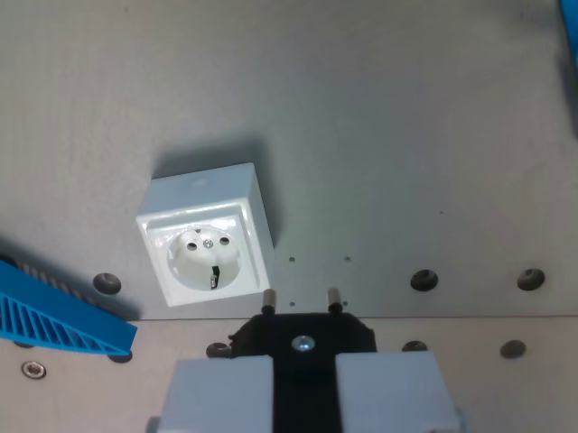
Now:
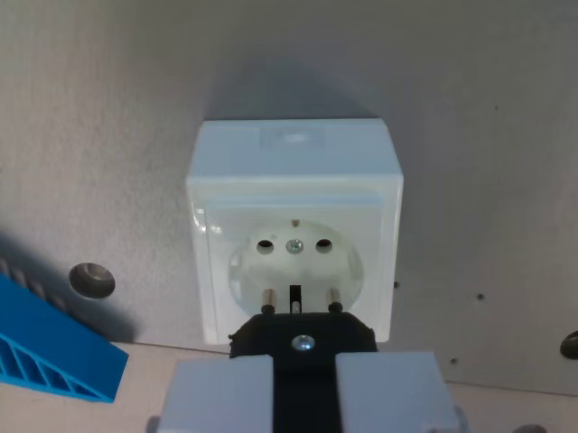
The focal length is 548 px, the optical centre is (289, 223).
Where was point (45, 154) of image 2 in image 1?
[66, 213]
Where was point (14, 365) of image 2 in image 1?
[67, 339]
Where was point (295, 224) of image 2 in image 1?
[198, 231]
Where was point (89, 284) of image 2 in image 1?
[106, 286]
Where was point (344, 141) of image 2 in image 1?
[225, 181]
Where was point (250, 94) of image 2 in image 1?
[173, 161]
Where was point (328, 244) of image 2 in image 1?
[226, 239]
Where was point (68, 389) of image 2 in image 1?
[100, 349]
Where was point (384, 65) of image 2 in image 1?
[244, 134]
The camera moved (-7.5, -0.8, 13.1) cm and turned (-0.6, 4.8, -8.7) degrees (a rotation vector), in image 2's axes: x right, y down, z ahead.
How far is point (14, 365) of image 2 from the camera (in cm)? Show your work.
Same point in image 1: (67, 339)
Lens distortion: small
Corrected for the turn = (67, 339) rotated by (0.6, -4.8, 8.7) degrees = (-3, 298)
Parallax in y = 298 - 365 = -67 px
Pixels from centre = 298 - 223 = 75 px
Depth = (focal length * move down - pixels from centre * move ahead) / parallax = (548 * (-0.8) - 75 * 13.1) / (-67) = (-438.4 - 982.5) / (-67) = -1420.9 / (-67) = 21.2 cm
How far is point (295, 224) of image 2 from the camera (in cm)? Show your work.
Same point in image 1: (198, 231)
Lens distortion: small
Corrected for the turn = (198, 231) rotated by (0.6, -4.8, 8.7) degrees = (150, 208)
Parallax in x = 150 - 295 = -145 px
Pixels from centre = 150 - 289 = -139 px
Depth = (focal length * move right - pixels from centre * move ahead) / parallax = (548 * (-7.5) - (-139) * 13.1) / (-145) = (-4110 - (-1820.9)) / (-145) = -2289.1 / (-145) = 15.8 cm
